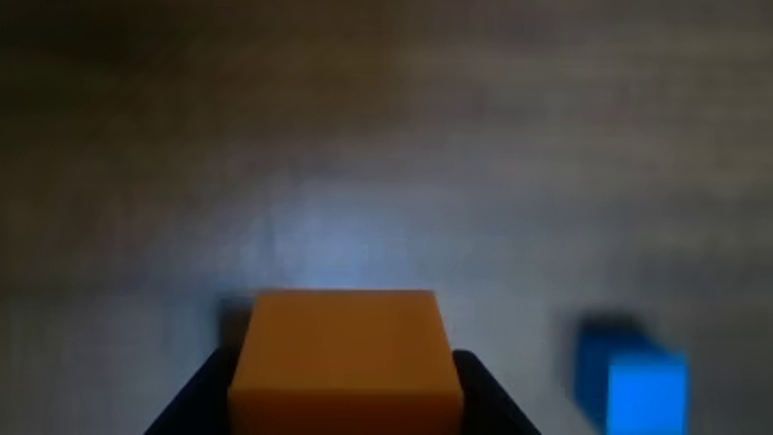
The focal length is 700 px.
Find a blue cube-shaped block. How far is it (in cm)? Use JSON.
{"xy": [629, 373], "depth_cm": 22.0}
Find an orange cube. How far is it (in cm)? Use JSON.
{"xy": [345, 394], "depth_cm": 8.0}
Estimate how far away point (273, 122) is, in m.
0.232
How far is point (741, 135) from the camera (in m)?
0.245
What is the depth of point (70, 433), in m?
0.234
